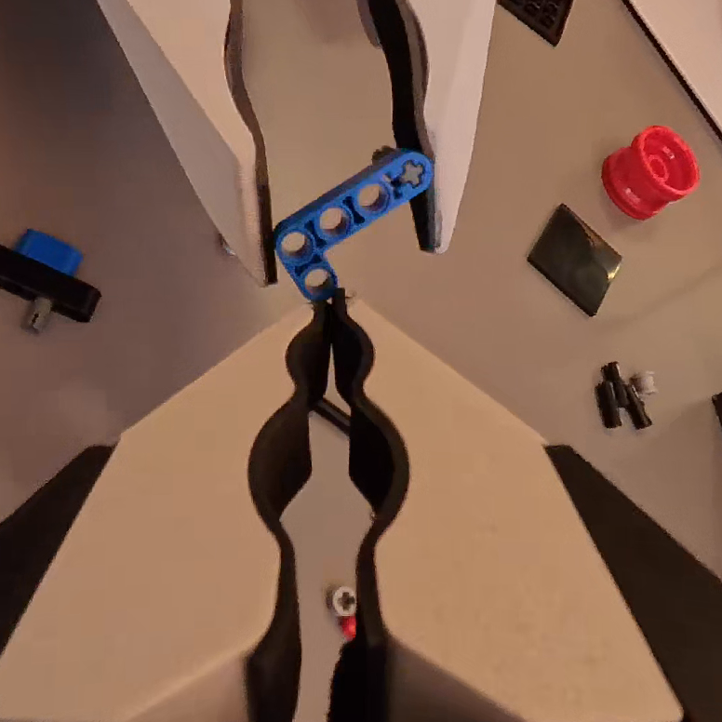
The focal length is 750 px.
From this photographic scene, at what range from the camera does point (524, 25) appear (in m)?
0.314

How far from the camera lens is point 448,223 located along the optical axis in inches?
5.89

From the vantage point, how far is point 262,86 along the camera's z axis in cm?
24.3

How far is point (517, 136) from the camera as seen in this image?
0.291 meters

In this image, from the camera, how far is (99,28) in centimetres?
22.1
